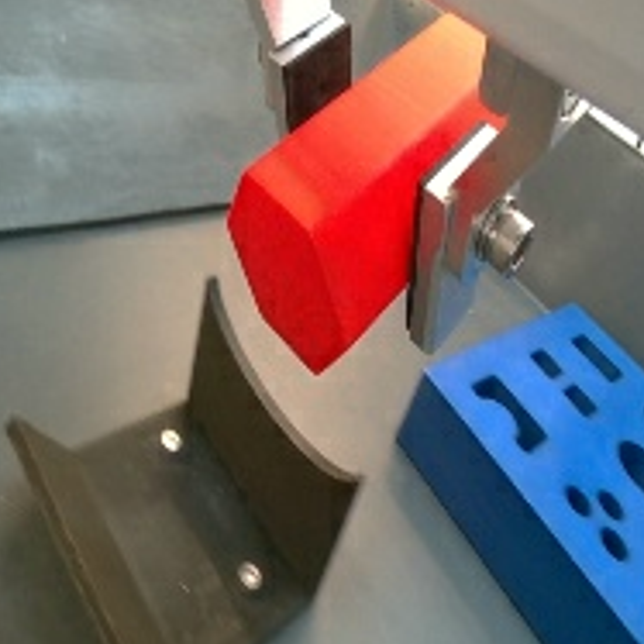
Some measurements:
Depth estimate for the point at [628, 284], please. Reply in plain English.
535 millimetres or so.

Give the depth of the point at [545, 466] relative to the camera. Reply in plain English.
I'd estimate 327 millimetres.

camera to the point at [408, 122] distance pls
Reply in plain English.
It's roughly 118 millimetres from the lens.

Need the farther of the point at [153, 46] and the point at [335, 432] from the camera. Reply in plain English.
It's the point at [153, 46].

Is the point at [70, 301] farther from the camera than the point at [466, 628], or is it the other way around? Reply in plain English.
That's the point at [70, 301].

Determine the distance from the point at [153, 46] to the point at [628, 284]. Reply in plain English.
Best guess: 481 millimetres.

